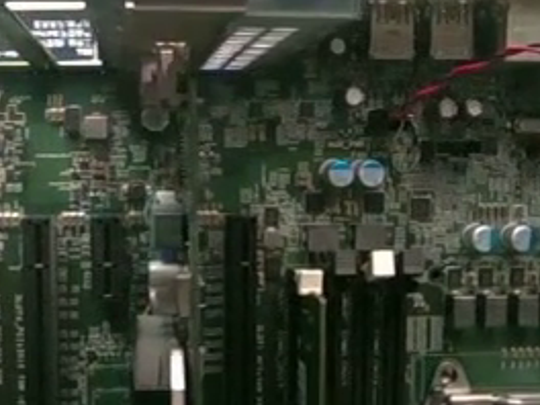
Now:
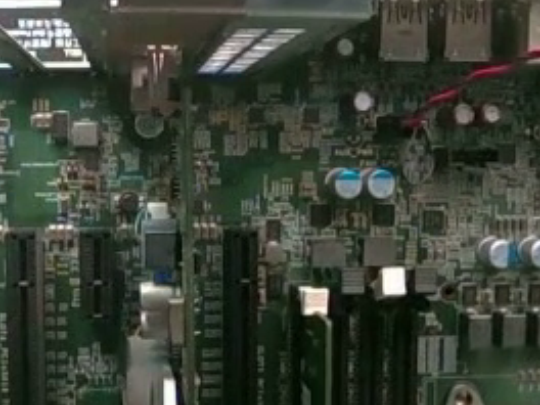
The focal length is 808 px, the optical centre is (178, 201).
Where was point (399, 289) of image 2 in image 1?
[389, 271]
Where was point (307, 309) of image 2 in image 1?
[303, 290]
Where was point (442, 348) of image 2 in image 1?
[429, 328]
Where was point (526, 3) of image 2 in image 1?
[505, 5]
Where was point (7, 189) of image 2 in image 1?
[23, 178]
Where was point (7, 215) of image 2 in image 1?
[23, 203]
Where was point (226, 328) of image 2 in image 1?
[227, 307]
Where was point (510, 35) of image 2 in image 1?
[491, 35]
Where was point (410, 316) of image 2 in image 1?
[399, 296]
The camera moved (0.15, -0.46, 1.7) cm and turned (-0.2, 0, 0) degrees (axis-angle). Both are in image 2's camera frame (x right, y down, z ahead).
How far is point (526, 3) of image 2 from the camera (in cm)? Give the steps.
In image 1: (505, 5)
Lens distortion: small
With the camera's turn undone = (505, 5) rotated by (0.2, 0, 0) degrees = (505, 2)
Disparity in x = 505 − 526 = -21 px
Pixels from centre = 505 − 178 = 327 px
Depth = (focal length × move right − pixels from centre × move ahead) ÷ disparity = (808 × 0.15 − 327 × 1.7) ÷ (-21) = (121.2 − 555.9) ÷ (-21) = -434.7 ÷ (-21) = 20.7 cm
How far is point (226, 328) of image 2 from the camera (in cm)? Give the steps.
In image 1: (227, 307)
Lens distortion: small
With the camera's turn undone = (227, 307) rotated by (0.2, 0, 0) degrees = (227, 304)
Disparity in y = 304 − 328 = -24 px
Pixels from centre = 304 − 201 = 103 px
Depth = (focal length × move down − pixels from centre × move ahead) ÷ disparity = (808 × (-0.46) − 103 × 1.7) ÷ (-24) = (-371.68 − 175.1) ÷ (-24) = -546.78 ÷ (-24) = 22.8 cm
